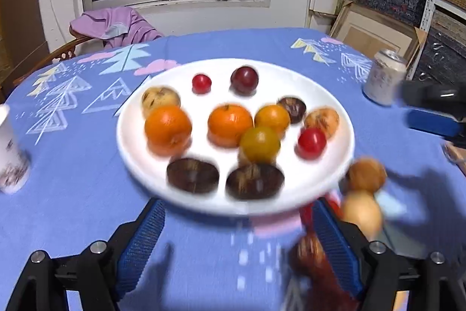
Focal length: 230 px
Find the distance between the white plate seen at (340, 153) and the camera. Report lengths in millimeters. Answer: 208 mm
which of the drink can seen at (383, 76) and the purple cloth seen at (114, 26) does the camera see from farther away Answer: The purple cloth
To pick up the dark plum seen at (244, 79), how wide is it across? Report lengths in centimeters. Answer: 3.6 cm
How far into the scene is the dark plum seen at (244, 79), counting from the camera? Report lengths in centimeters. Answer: 29.1 cm
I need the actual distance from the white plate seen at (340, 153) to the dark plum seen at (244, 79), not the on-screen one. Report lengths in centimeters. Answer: 15.4 cm
